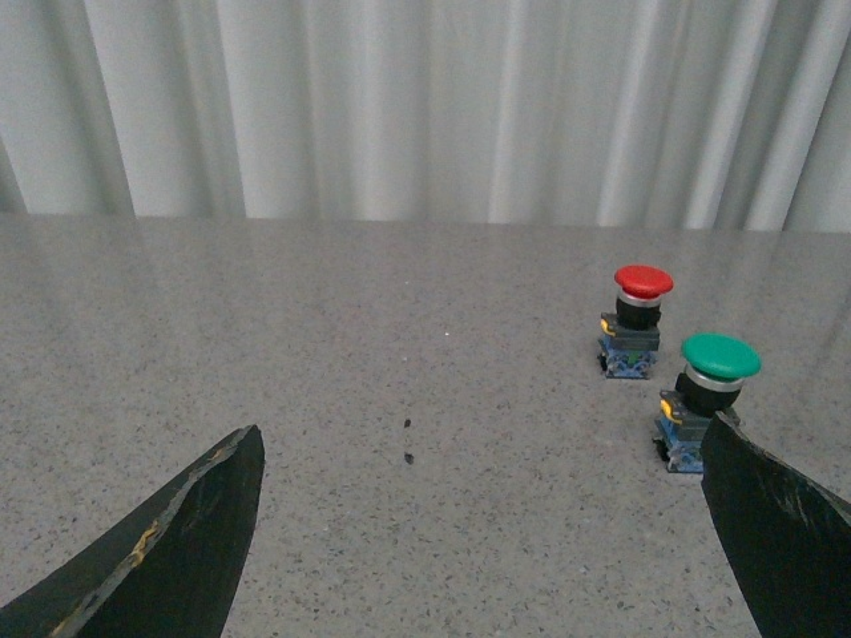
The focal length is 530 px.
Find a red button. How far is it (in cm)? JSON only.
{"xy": [645, 282], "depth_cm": 35.4}
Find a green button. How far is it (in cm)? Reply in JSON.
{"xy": [716, 355], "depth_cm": 27.4}
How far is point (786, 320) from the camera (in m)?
0.469
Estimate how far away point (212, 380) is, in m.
0.378
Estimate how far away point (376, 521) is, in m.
0.271
